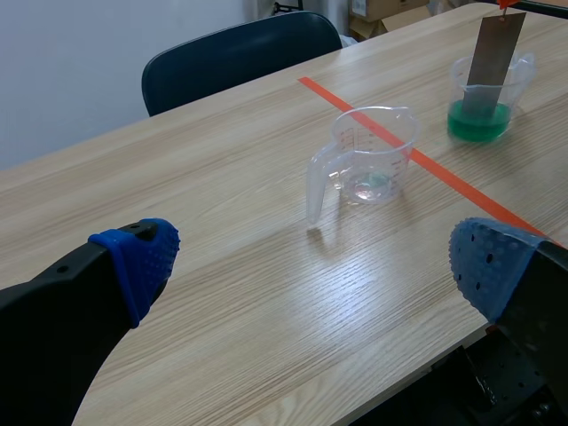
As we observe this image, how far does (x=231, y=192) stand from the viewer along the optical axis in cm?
46.8

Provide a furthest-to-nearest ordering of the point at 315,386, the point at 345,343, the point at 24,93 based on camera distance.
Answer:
the point at 24,93 → the point at 345,343 → the point at 315,386

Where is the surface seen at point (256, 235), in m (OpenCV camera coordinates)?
(-0.035, 0.018, 0.408)

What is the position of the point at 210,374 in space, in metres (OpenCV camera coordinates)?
(-0.067, 0.135, 0.305)

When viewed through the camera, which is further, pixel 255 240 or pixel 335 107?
pixel 335 107

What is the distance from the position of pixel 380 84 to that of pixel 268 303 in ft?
1.502

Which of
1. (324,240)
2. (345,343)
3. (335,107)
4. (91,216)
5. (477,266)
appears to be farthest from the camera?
(335,107)

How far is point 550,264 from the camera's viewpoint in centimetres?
7.4

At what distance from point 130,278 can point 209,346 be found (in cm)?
25.4

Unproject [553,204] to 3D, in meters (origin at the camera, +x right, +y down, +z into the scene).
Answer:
(0.291, -0.017, 0.377)

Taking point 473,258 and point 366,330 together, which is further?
point 366,330

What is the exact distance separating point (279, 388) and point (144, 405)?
11.6 cm

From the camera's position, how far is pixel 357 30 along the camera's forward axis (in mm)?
2365

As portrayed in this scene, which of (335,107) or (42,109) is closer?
(335,107)

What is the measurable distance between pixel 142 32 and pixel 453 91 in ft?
3.322

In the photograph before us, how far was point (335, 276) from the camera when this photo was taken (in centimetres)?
35.5

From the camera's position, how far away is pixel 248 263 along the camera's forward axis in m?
0.382

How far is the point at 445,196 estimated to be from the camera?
1.338 feet

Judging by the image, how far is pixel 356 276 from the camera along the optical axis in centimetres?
35.2

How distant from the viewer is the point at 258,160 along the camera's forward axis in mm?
508

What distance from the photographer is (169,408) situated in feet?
0.948

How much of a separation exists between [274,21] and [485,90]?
0.494m

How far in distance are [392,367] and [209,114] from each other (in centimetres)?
51.3
